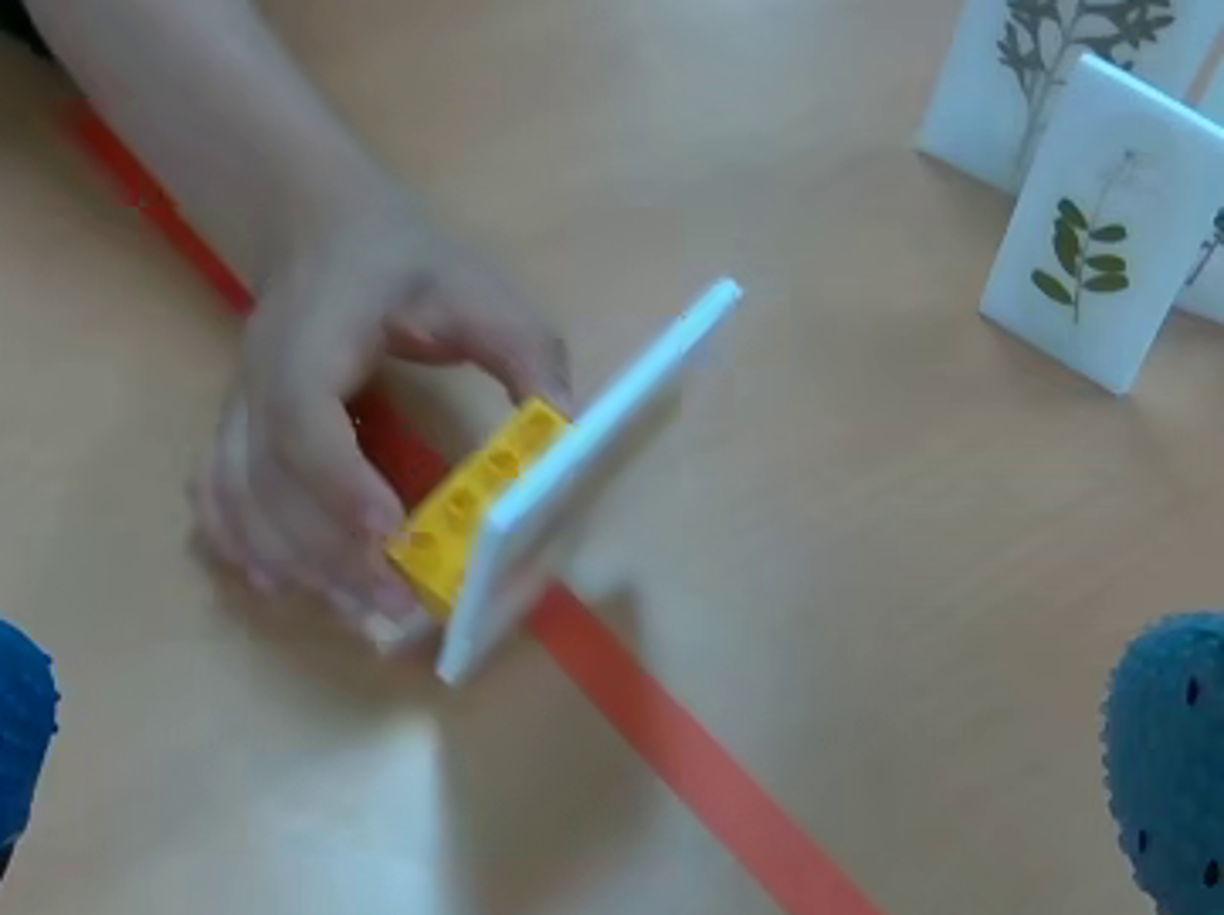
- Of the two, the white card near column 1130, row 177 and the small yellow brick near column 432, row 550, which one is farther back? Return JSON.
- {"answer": "white card"}
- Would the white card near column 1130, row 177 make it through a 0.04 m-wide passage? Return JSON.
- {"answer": false}
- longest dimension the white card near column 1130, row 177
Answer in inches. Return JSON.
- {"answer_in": 3.7}
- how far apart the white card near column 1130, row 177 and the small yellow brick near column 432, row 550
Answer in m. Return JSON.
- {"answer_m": 0.264}
